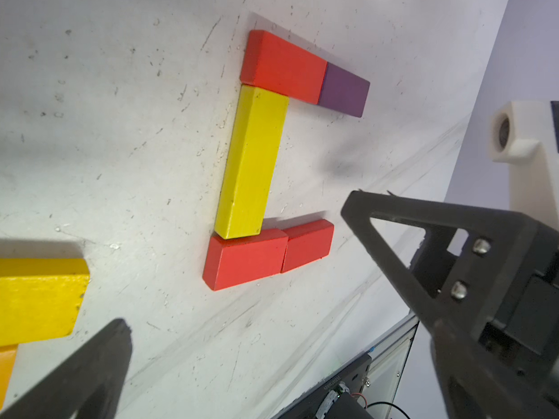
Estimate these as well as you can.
Please find the distance between the dark purple block at (x=343, y=87) and the gripper's fingertips. Measure in mm.
Answer:
Around 177mm, I'd say.
By how much should the gripper move forward to bring its tips level with the orange block at (x=281, y=69) in mm?
Answer:
125mm ahead.
how far should the hand go to the side and up or down to be in front of the yellow block at (x=260, y=117)
Measure in mm.
Answer:
Go 14mm left and 30mm up.
Robot self-check: advance 60mm in gripper direction; still short of the red block at (x=245, y=259)? Answer yes or no.
Answer:
yes
Which direction and how far sideways to align the fingertips with the orange block at (x=281, y=69) in mm?
Answer:
Should be 2mm left.
How far does the arm still need to advance before the fingertips are even with the yellow block at (x=260, y=117) in mm?
Answer:
112mm in the pointing direction.
